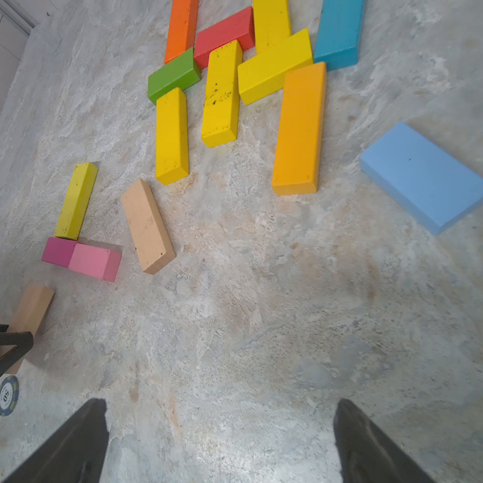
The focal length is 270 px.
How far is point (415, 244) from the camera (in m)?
0.156
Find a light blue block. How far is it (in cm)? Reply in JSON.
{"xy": [428, 182], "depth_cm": 14.7}
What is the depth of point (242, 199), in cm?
22.3
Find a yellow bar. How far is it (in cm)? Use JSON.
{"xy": [221, 93], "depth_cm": 24.3}
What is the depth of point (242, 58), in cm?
26.2
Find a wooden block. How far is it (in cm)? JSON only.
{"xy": [154, 248], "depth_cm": 23.9}
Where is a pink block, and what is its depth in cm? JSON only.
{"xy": [95, 262], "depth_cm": 27.4}
